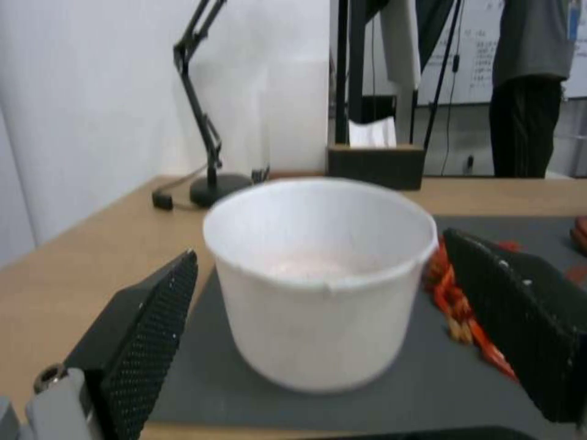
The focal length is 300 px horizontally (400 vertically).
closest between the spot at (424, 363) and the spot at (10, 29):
The spot at (424, 363)
